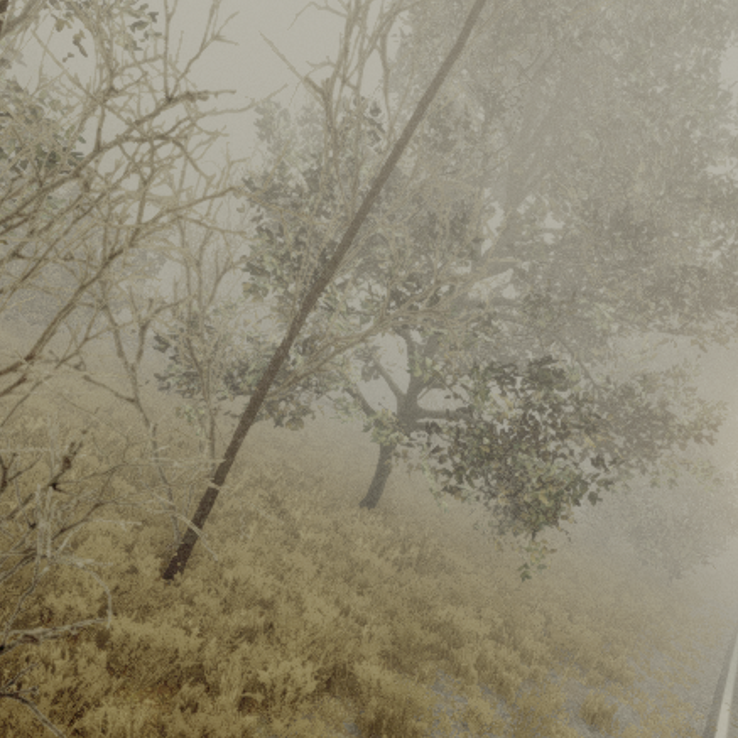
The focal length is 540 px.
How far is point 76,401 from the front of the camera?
12.7 metres

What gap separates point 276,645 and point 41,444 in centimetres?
575

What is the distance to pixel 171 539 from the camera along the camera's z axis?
8.61 meters

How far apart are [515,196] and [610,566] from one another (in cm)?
1607

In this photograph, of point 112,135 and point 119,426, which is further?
point 112,135

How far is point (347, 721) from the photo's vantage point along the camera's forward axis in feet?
18.5

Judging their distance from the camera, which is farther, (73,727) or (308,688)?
(308,688)

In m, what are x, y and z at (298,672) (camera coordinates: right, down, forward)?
(-0.69, 3.09, 5.39)

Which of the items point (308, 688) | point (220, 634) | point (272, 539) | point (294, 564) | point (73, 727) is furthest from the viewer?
point (272, 539)

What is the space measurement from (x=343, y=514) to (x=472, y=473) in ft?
12.0

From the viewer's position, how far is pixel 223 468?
763 cm

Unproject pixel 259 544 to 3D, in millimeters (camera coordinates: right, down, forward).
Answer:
(-1710, 2853, 8793)

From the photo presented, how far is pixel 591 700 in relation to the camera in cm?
771

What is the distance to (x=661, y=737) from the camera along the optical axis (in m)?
7.95

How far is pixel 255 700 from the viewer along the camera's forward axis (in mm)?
5715

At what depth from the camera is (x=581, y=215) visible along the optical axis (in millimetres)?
12463

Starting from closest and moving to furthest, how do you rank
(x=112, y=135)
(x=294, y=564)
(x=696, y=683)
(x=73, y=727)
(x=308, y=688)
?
(x=73, y=727)
(x=308, y=688)
(x=294, y=564)
(x=696, y=683)
(x=112, y=135)

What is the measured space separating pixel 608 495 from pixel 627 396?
16272 millimetres

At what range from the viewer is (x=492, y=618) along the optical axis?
952 cm

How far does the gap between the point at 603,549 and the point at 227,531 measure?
24031 mm

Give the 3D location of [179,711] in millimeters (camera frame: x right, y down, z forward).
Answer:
(-1659, 3077, 4875)

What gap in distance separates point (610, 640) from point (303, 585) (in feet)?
28.2

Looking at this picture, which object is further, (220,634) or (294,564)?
(294,564)
